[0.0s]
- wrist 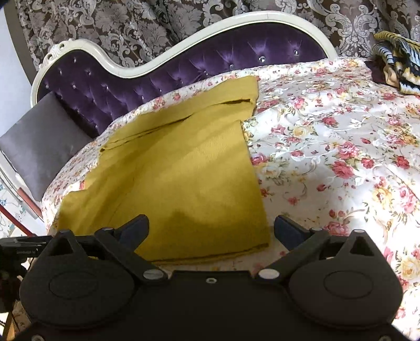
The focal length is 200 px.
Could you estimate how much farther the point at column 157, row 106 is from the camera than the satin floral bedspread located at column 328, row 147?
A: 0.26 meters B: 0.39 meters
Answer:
B
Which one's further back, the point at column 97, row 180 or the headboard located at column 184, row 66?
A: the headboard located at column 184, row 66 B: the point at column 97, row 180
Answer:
A
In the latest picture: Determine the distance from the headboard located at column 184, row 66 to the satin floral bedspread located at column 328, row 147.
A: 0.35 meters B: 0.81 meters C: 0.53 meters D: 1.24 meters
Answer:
C
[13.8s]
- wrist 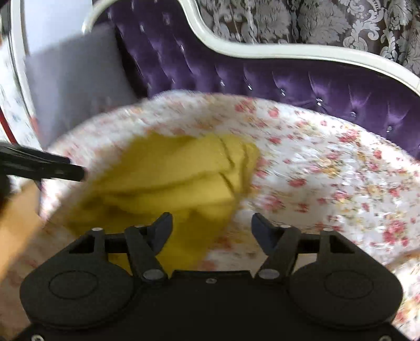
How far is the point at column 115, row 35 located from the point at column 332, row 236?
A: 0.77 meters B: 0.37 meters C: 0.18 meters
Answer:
A
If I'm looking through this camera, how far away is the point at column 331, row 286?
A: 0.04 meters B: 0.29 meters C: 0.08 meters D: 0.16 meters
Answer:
A
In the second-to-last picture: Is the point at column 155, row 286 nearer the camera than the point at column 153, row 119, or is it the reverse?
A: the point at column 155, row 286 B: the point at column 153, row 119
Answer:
A
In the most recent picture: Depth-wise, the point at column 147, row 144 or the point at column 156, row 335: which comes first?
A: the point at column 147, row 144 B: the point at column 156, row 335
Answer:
B
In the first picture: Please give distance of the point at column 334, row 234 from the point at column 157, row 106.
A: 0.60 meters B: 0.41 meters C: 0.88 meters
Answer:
A
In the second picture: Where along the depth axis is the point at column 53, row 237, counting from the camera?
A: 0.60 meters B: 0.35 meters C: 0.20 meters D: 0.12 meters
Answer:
C
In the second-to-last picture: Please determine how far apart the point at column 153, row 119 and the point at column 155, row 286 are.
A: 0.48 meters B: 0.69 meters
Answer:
A
